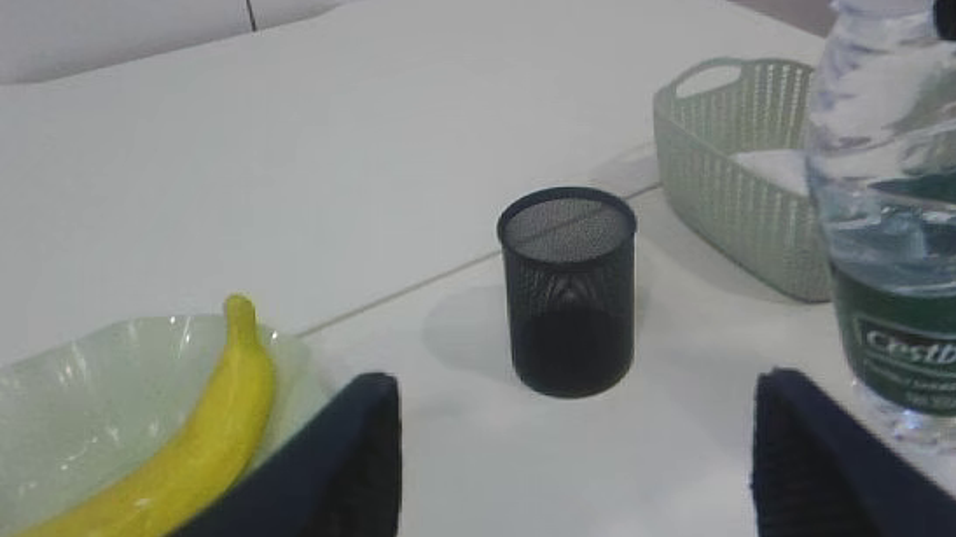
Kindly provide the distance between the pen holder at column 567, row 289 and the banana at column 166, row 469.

Around 0.228 meters, point to point.

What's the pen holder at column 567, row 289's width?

Approximately 0.077 meters.

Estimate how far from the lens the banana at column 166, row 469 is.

I'd say 0.447 meters.

